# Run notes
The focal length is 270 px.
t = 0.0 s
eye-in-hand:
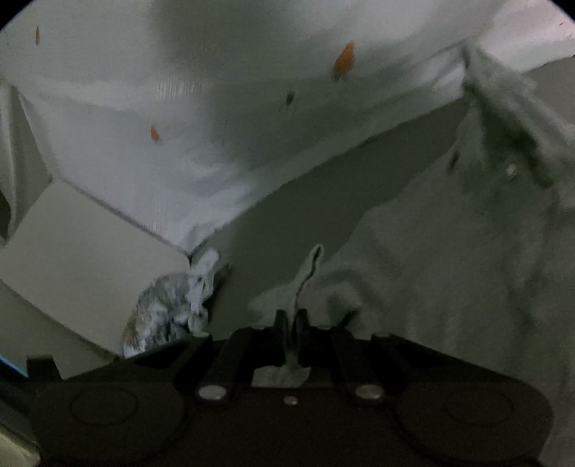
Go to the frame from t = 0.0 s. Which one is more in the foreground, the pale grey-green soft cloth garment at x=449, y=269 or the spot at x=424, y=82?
pale grey-green soft cloth garment at x=449, y=269
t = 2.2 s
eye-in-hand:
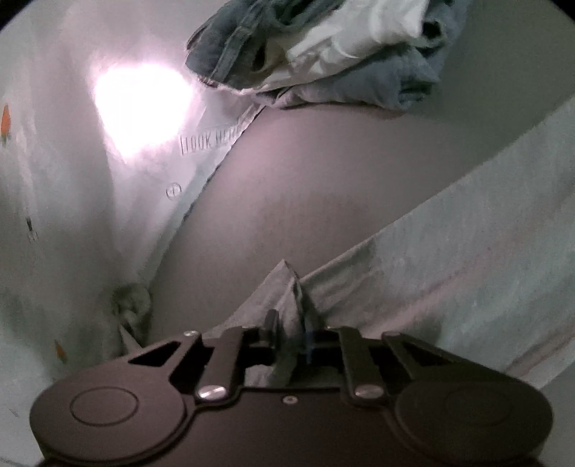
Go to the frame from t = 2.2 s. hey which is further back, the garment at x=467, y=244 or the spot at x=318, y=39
spot at x=318, y=39
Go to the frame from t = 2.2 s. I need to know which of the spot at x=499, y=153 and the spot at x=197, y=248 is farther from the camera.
spot at x=197, y=248
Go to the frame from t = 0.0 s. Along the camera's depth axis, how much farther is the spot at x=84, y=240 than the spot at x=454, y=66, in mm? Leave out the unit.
413
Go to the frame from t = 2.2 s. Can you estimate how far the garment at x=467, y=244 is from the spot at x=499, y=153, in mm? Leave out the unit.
60
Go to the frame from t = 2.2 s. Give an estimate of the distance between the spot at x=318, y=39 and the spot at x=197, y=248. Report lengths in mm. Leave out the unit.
286
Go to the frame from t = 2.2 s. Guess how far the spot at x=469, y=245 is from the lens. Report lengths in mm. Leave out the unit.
111
